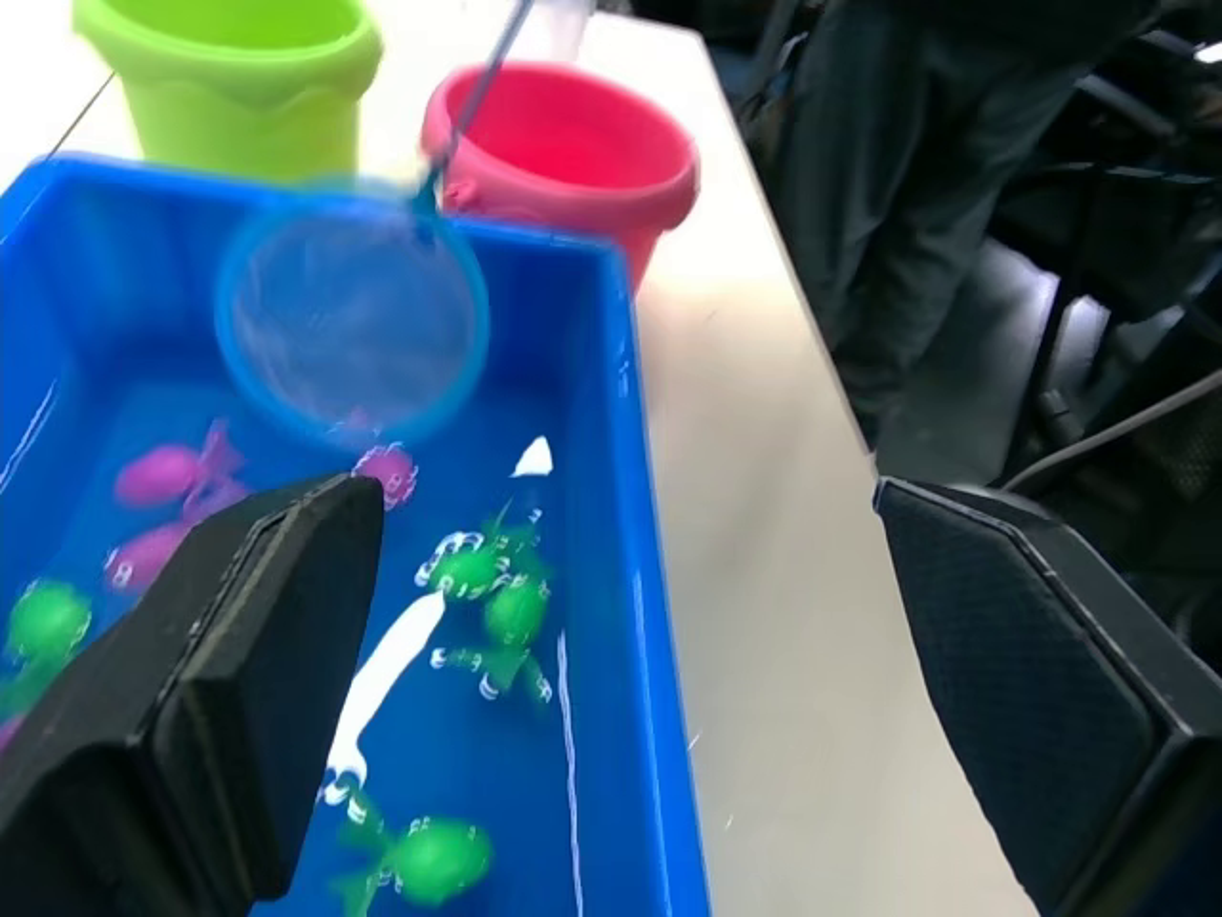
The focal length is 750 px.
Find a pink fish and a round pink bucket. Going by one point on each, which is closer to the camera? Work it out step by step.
Pink fish: at (384, 463), depth ≈ 22.4 cm
Round pink bucket: at (566, 151), depth ≈ 33.6 cm
Depths: 22.4 < 33.6
Closer to the camera: pink fish
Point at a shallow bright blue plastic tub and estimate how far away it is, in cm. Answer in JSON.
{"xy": [111, 249], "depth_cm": 22.5}
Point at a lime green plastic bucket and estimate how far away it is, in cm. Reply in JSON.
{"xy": [243, 86], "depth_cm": 24.9}
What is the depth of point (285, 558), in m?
0.066
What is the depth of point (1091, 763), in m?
0.060
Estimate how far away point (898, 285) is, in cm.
95.8
